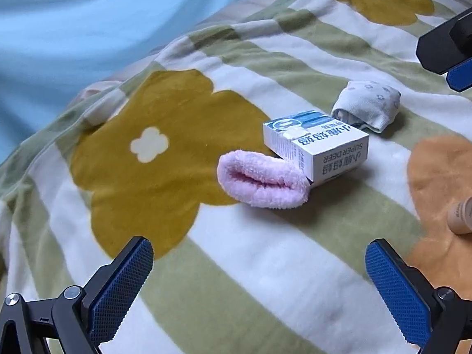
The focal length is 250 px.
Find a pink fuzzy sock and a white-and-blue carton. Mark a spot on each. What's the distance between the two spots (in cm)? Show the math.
Pink fuzzy sock: pixel (264, 181), depth ≈ 20.5 cm
White-and-blue carton: pixel (315, 151), depth ≈ 19.2 cm
Difference in the image plane ≈ 4.6 cm
Depth difference = 20.5 − 19.2 = 1.3 cm
Distance = √(difference in the image plane² + depth difference²) = √(4.6² + 1.3²) = 4.8 cm
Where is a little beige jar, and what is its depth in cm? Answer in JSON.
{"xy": [466, 214], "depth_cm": 17.0}
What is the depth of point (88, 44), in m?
0.499
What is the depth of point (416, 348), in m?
0.144
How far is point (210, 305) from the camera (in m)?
0.174
